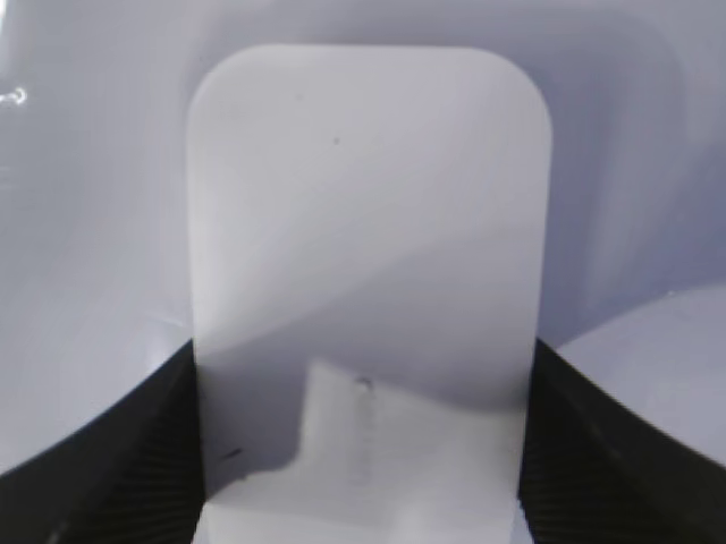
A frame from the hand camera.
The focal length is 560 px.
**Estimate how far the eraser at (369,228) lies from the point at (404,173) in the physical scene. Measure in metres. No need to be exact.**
0.01 metres.

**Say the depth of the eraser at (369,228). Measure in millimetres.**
93 millimetres.

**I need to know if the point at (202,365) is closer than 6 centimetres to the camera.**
No.

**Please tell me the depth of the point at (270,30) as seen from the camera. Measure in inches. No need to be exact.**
5 inches.

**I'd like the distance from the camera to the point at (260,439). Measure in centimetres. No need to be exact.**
10 centimetres.

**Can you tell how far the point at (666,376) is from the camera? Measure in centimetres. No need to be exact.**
14 centimetres.

